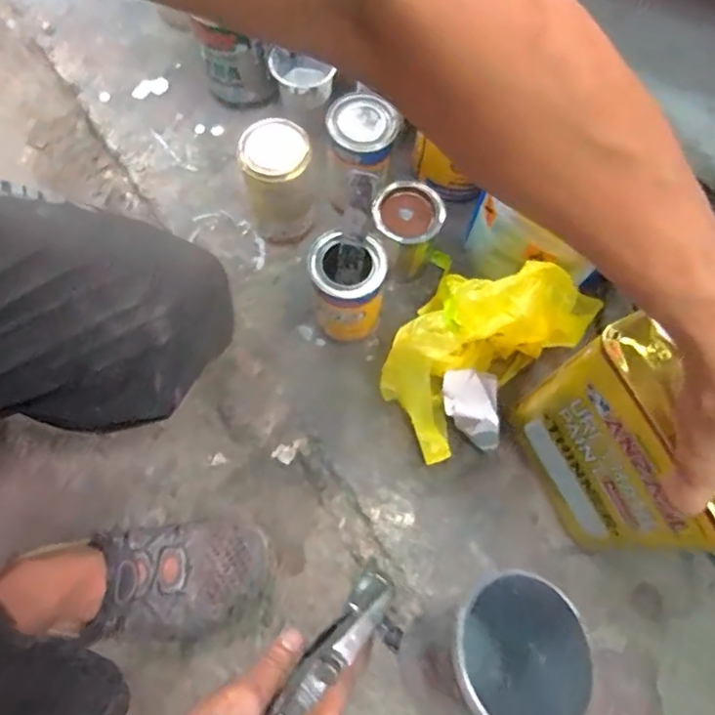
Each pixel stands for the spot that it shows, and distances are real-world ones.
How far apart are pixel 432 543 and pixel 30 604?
0.371 meters

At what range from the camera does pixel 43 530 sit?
0.618 m

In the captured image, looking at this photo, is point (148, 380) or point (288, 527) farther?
point (288, 527)

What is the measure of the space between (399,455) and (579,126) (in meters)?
0.429

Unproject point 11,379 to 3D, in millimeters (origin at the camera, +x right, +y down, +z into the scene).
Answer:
(-272, 17, 443)

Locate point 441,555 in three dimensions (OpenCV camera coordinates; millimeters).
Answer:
(86, 203, 578)

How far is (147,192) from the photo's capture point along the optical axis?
69.2 centimetres

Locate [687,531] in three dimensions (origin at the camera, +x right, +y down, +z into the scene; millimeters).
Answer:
(226, 120, 387)

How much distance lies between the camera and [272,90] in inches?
27.83

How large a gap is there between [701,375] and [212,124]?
0.639 metres

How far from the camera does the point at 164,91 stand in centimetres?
74.0

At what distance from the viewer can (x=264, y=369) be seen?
63.3 centimetres

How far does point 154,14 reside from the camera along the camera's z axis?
769mm

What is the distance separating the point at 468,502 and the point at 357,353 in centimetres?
20.2

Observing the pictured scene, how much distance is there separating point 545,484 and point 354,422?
0.208 m

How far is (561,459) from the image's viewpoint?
51.4 centimetres

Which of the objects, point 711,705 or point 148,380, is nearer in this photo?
point 148,380

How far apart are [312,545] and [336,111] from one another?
0.460m

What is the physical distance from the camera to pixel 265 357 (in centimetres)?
63.7

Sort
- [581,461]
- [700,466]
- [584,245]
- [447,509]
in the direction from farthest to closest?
[447,509]
[581,461]
[700,466]
[584,245]

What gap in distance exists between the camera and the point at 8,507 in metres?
0.624

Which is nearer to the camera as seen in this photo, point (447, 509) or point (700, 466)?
point (700, 466)

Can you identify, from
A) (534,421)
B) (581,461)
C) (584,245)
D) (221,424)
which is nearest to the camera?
(584,245)
